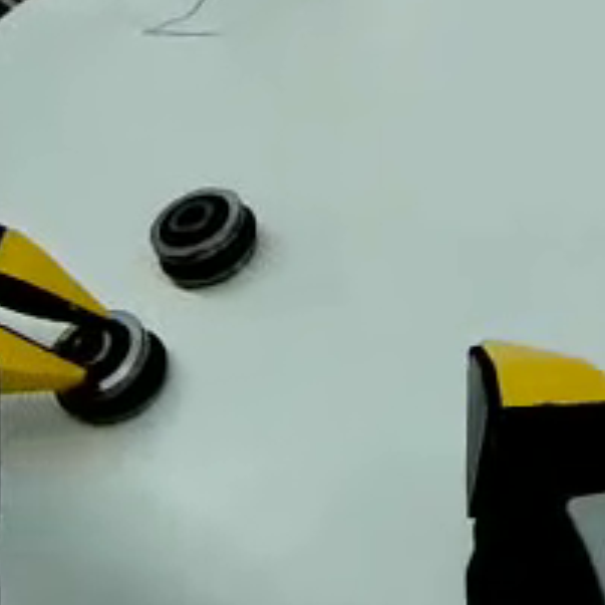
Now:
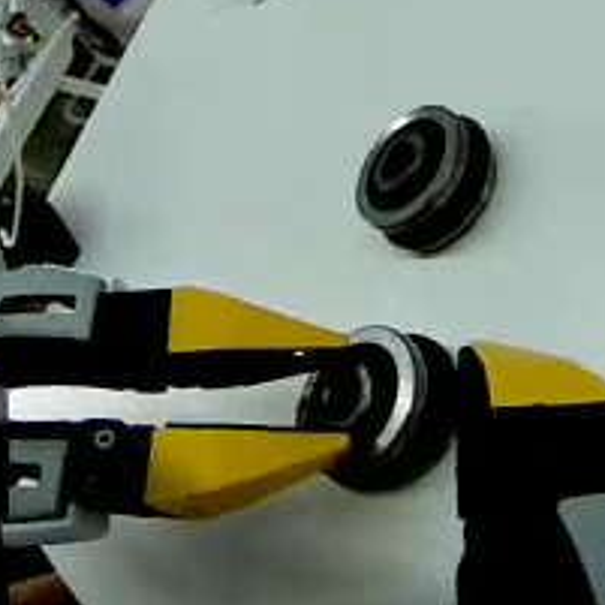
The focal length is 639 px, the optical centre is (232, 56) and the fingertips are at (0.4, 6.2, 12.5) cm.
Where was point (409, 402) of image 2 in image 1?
[129, 369]
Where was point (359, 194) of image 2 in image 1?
[155, 225]
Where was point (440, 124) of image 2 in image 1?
[229, 206]
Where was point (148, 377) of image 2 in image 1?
out of view
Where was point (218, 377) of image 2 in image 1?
[9, 300]
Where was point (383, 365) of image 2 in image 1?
[122, 339]
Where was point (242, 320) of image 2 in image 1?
[44, 269]
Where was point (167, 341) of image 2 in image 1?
out of view
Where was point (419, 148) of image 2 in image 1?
[208, 215]
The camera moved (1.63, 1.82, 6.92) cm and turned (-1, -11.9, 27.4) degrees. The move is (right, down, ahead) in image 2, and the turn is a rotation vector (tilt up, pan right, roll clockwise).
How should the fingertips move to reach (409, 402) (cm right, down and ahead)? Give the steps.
In image 1: (129, 369)
Lens distortion: noticeable, but triangulation still works here
Corrected for the turn = (129, 369) rotated by (1, 11.9, -27.4) degrees = (411, 340)
Parallax in y = 340 - 402 = -62 px
Pixels from centre = 340 - 56 = 284 px
Depth = (focal length * move down - pixels from centre * move ahead) / parallax = (639 * 1.82 - 284 * 6.92) / (-62) = (1162.98 - 1965.28) / (-62) = -802.3 / (-62) = 12.9 cm
Right of the camera: about 4.1 cm
Down from the camera: about 8.1 cm
Offset = (right, down, depth) - fingertips = (4.1, 8.1, 12.9) - (0.4, 6.2, 12.5) = (3.7, 1.9, 0.4) cm
Between the fingers? no
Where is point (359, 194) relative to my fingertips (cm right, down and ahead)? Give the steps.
In image 1: (155, 225)
Lens distortion: small
Corrected for the turn = (155, 225) rotated by (1, 11.9, -27.4) degrees = (368, 200)
Parallax in x = 368 - 359 = 9 px, too small to triangulate
Depth: about 19.2 cm
Right of the camera: about 3.9 cm
Down from the camera: about 4.3 cm
Offset = (right, down, depth) - fingertips = (3.9, 4.3, 19.2) - (0.4, 6.2, 12.5) = (3.5, -1.9, 6.7) cm
Between the fingers? no
